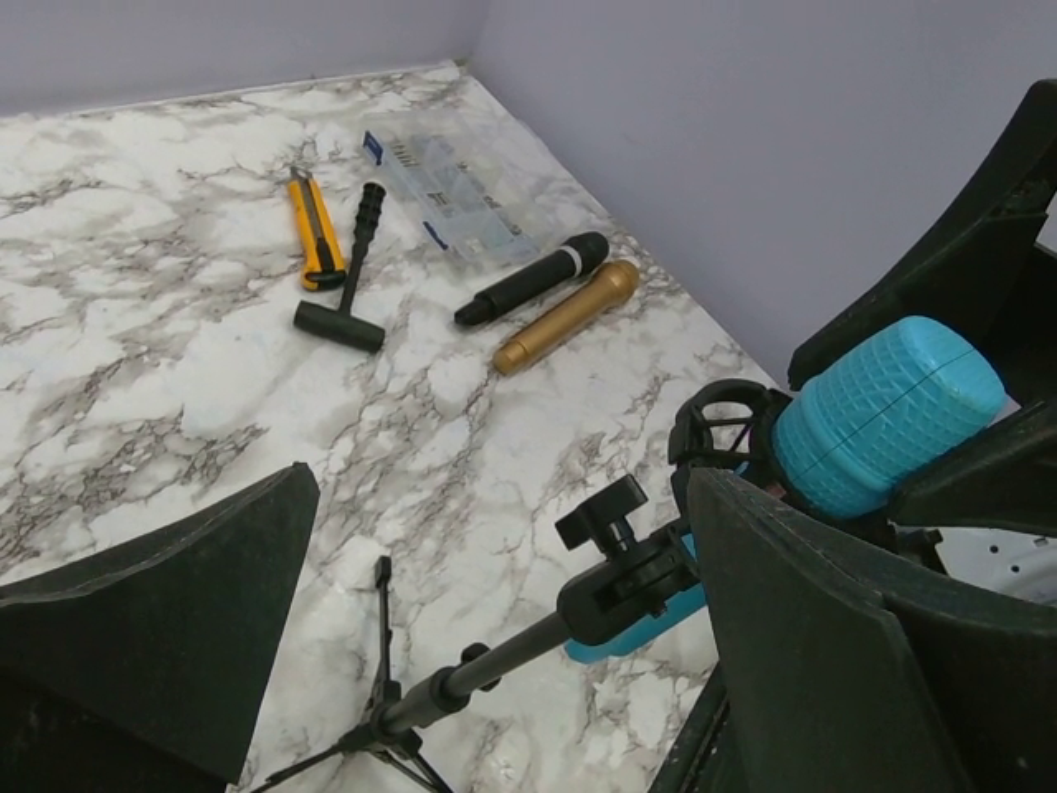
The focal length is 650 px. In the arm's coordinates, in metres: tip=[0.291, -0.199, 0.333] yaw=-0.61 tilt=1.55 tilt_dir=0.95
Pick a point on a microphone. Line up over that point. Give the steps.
Microphone: pixel (909, 395)
Going straight down, the gripper lands at: (280, 743)
Offset right in the image: about 0.099 m
Offset up in the image: about 0.031 m
Image right, in the arm's axes = (cos(yaw), sin(yaw)) = (cos(-0.61), sin(-0.61)) = (0.820, -0.573)
Image up, in the arm's axes = (-sin(yaw), cos(yaw)) = (0.573, 0.820)
Move = offset right * image right + offset up * image up = 0.099 * (0.820, -0.573) + 0.031 * (0.573, 0.820) = (0.099, -0.031) m
Goal = tip + move = (0.291, -0.199) + (0.099, -0.031) = (0.390, -0.230) m
Length of the move = sqrt(0.099^2 + (-0.031)^2) = 0.104 m
Lined up before the move (within 0.02 m)? 0.104 >= 0.02, so no
